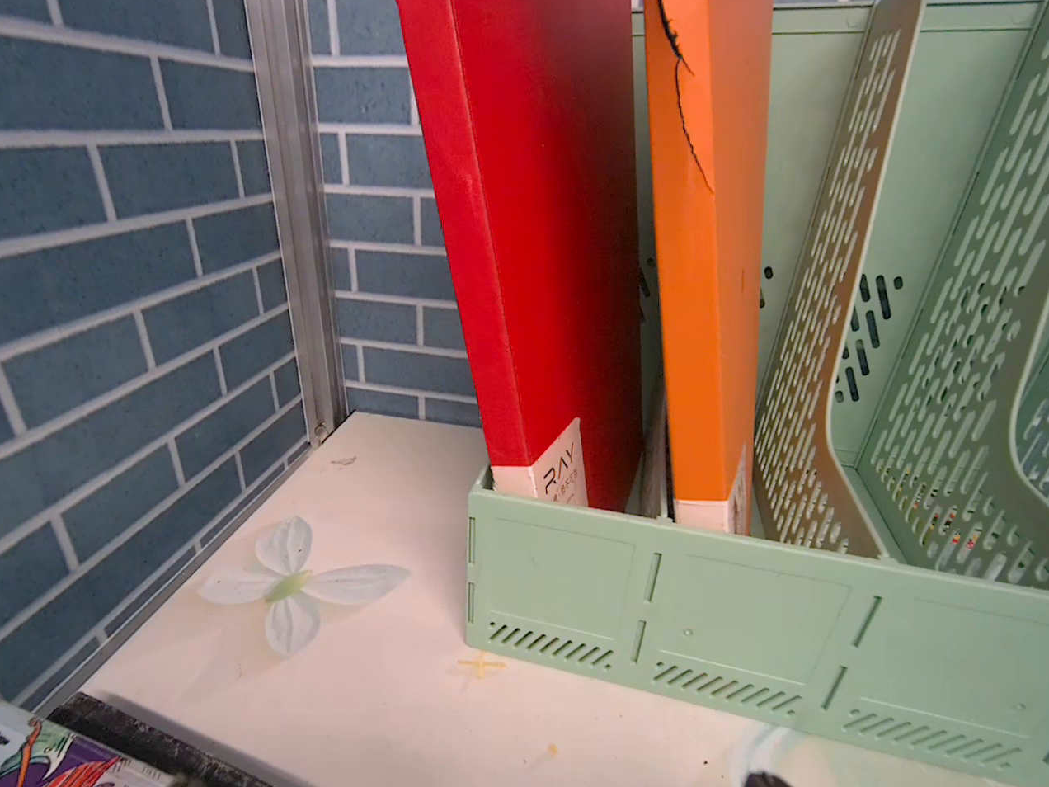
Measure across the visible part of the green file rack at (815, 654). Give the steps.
True size ≈ 36.0 cm
Edge pixels: (874, 7), (874, 747)
Size in the image = 747 − 7 = 740 px
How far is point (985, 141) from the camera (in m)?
0.32
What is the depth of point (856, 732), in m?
0.24
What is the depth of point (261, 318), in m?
0.46
